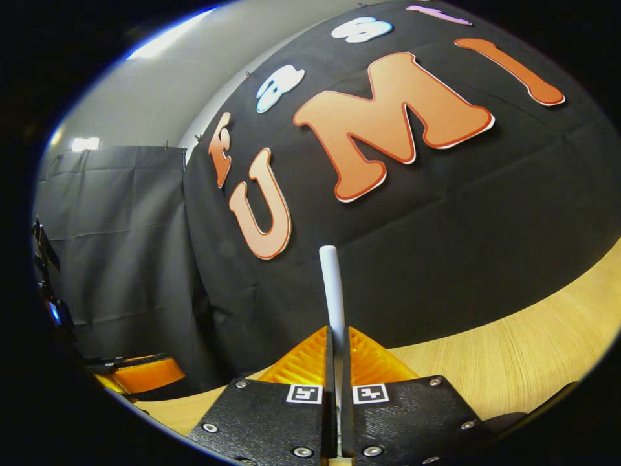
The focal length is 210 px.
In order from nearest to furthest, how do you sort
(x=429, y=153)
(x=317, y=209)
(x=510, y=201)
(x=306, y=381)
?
1. (x=306, y=381)
2. (x=510, y=201)
3. (x=429, y=153)
4. (x=317, y=209)

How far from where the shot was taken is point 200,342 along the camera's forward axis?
2.122 ft

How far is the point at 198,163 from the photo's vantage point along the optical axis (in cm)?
94.0

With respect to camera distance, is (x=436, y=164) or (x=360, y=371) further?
(x=436, y=164)

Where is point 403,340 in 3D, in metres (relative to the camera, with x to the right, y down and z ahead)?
(0.216, 0.292, 0.398)

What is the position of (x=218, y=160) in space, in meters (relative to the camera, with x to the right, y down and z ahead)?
(-0.414, -0.361, 0.810)

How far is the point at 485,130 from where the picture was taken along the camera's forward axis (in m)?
0.227

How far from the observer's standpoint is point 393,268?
15.77 inches

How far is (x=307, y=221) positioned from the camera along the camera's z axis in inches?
20.69

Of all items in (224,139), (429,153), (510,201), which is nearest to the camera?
(510,201)

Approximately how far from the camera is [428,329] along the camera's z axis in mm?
359

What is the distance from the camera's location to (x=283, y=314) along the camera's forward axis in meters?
0.597

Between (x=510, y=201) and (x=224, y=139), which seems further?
(x=224, y=139)

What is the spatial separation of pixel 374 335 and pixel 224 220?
0.701m

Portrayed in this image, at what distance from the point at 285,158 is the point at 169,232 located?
0.717 metres

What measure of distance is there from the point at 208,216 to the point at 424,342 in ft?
3.101

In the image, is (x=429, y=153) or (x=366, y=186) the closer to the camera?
(x=429, y=153)

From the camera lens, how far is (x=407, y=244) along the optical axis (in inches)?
14.78

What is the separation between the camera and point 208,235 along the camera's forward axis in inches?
33.43

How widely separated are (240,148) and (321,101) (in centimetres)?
38.6

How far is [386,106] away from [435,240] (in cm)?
33.1

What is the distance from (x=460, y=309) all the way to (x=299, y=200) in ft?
1.565

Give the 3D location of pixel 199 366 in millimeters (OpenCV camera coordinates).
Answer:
(-425, 535, 518)
